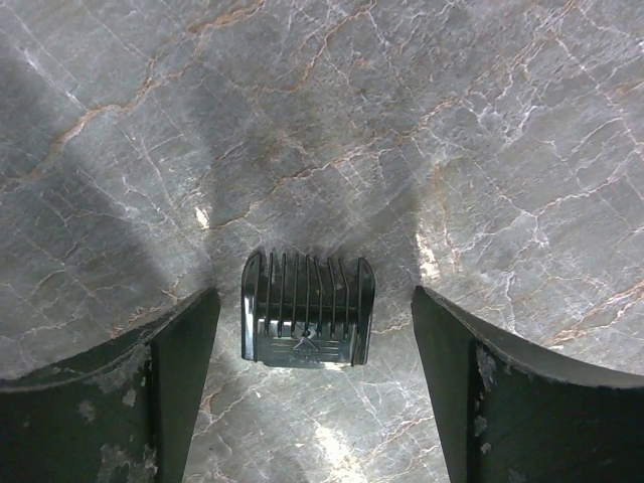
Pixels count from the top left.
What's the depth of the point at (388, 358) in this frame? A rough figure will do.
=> Approx. 16 cm
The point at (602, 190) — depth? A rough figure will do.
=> Approx. 14 cm
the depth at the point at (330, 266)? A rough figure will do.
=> Approx. 14 cm
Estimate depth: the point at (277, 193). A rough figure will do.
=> Approx. 14 cm
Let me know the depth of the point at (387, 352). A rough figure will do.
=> Approx. 16 cm
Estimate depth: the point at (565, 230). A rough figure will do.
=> Approx. 15 cm
